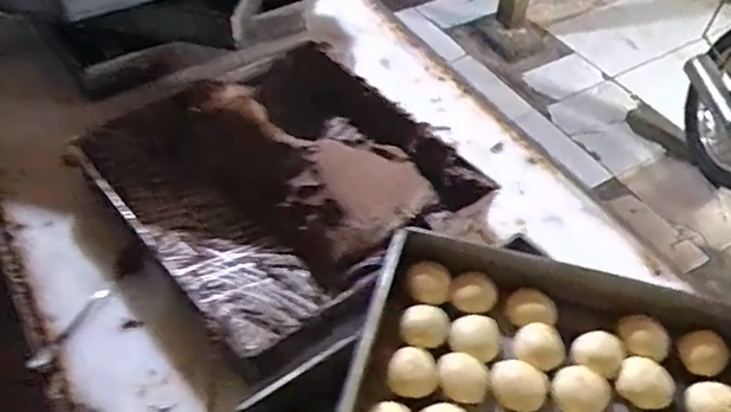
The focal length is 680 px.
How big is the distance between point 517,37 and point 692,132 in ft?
2.697

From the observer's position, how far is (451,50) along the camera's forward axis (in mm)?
2883

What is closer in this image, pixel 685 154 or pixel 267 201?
pixel 267 201

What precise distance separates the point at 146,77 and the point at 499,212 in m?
0.591

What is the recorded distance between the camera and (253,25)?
1.076m

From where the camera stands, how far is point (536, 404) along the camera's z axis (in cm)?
66.7

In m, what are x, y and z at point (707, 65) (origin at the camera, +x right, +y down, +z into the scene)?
(1.151, -0.471, 2.272)

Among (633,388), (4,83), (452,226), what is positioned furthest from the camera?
(4,83)

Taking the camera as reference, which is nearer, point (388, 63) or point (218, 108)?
point (218, 108)

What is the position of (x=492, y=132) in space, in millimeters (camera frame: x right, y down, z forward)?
(197, -115, 1048)

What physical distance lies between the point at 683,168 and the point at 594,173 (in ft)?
1.062

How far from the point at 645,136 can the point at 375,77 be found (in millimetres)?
1607

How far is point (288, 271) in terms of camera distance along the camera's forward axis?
2.832 ft

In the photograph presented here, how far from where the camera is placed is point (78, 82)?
3.422 ft

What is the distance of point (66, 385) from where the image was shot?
0.736 metres

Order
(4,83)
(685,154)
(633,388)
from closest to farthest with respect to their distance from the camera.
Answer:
(633,388) → (4,83) → (685,154)

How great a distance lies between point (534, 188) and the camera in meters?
0.997

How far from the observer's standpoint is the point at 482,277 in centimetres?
74.7

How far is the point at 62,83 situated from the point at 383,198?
1.822 feet

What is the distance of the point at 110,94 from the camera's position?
1076 mm

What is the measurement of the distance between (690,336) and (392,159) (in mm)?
410

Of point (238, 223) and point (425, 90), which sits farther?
point (425, 90)

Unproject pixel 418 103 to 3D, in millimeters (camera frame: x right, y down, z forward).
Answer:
(90, -174, 1151)
